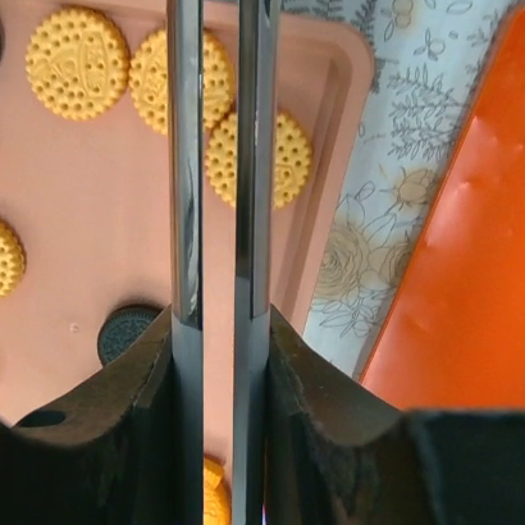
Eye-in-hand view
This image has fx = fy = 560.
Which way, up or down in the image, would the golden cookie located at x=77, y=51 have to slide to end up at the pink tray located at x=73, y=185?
down

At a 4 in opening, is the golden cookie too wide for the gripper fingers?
no

